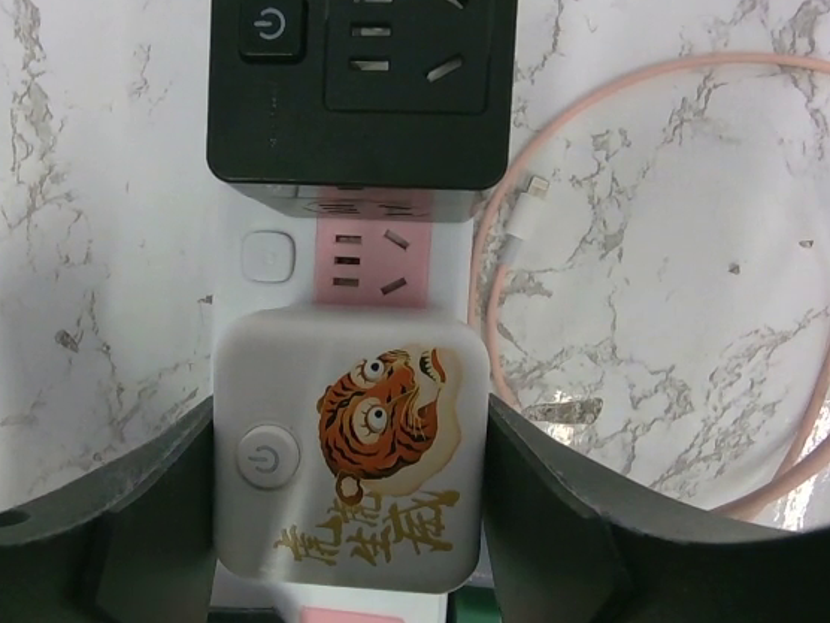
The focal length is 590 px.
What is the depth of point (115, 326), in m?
0.216
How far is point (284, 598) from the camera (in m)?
0.183
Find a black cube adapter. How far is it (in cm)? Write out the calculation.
Pixel: (363, 78)
Edges: (209, 85), (509, 94)
Apparent span = √((509 - 209)² + (94 - 85)²) = 300 px
Actual span ≈ 5.7 cm
Depth = focal length · actual span / apparent span = 590 · 5.7 / 300 = 11.2 cm
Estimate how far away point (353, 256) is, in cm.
17.6
